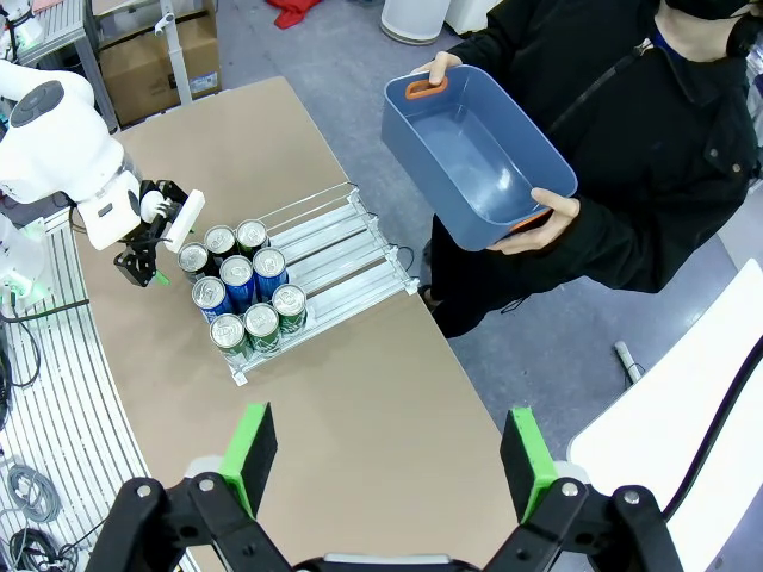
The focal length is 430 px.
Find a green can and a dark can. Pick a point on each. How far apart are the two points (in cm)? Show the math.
Green can: pixel (260, 318), depth ≈ 61.5 cm
Dark can: pixel (271, 274), depth ≈ 64.4 cm
Difference in the image plane ≈ 6.7 cm
Depth difference = 64.4 - 61.5 = 2.9 cm
Straight-line distance = sqrt(difference in the image plane^2 + depth difference^2) = sqrt(6.7^2 + 2.9^2) = 7.3 cm
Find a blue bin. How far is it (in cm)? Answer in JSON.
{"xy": [465, 142], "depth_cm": 68.2}
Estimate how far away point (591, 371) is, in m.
1.865
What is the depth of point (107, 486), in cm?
70.2
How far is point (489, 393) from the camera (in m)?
1.748
